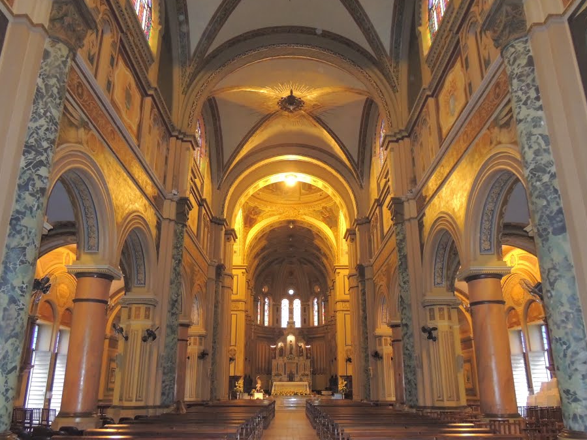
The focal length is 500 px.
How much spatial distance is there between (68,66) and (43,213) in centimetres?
247

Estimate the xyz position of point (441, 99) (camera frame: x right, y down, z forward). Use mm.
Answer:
(3847, -3138, 13188)

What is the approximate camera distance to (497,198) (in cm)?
1027

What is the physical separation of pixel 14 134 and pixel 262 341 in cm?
4191

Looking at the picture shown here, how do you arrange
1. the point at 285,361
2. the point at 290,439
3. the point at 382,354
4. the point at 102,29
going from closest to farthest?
the point at 102,29 → the point at 290,439 → the point at 382,354 → the point at 285,361

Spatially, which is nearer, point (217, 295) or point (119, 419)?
point (119, 419)

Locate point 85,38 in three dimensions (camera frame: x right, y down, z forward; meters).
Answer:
(-3.76, -3.29, 9.16)

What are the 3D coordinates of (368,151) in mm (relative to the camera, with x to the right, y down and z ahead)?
(3503, -3179, 23542)

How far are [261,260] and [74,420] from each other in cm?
3452

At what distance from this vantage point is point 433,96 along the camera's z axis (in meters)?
13.8

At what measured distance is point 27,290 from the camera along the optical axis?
21.5 feet

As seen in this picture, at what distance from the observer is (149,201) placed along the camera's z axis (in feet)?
45.2

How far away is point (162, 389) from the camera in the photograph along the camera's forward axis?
13785mm

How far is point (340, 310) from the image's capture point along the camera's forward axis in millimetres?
34723

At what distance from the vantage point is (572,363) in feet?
20.3

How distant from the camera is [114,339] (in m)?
27.0

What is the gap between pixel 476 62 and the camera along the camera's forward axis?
10.6 meters

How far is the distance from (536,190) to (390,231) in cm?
1087

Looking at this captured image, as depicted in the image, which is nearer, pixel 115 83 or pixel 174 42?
pixel 115 83

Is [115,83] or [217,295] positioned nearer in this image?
[115,83]

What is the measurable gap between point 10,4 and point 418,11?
11.5 metres

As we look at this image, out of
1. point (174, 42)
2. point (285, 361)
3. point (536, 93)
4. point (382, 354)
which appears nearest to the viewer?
point (536, 93)

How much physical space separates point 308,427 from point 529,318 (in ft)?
37.8
